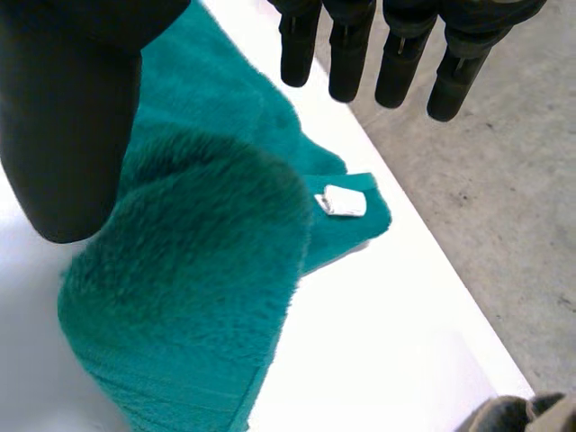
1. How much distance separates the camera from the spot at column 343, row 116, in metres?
0.611 m.
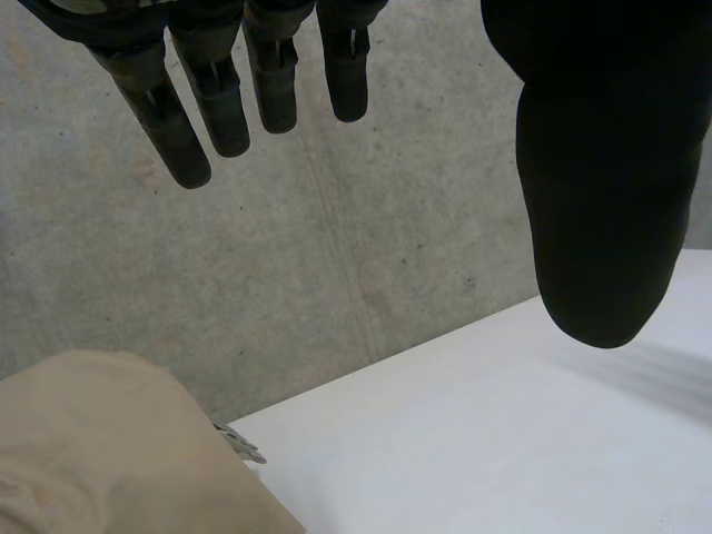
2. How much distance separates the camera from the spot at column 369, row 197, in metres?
0.739 m.
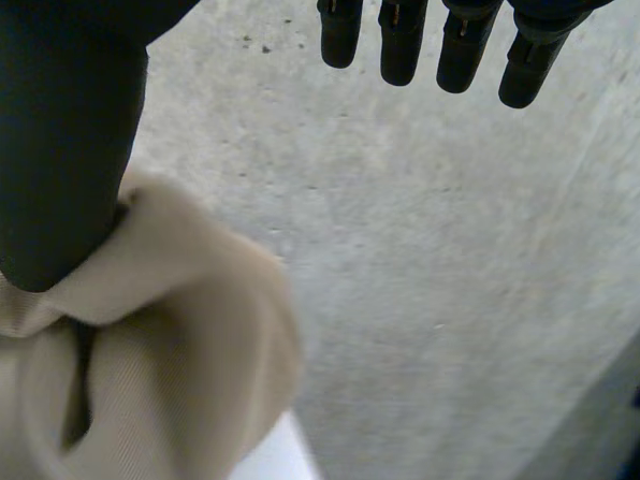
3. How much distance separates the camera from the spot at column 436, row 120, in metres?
0.574 m.
